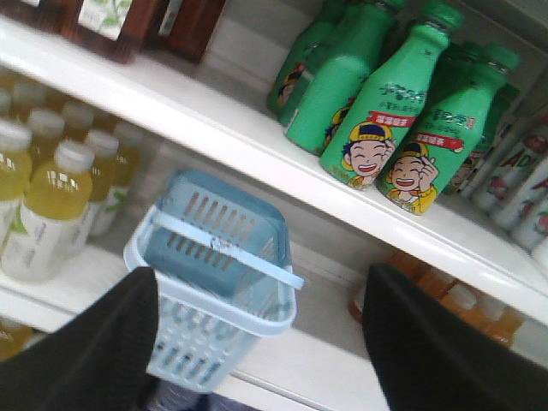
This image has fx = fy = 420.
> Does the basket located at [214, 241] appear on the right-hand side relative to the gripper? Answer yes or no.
no
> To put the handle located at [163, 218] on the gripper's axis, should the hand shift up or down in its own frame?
down
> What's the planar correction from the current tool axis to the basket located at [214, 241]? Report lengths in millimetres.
44 millimetres to the left and 128 millimetres down
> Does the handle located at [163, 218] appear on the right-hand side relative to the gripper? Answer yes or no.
no
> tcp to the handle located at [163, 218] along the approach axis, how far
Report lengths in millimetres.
276 millimetres
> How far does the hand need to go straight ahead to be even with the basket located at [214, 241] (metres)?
0.265 metres
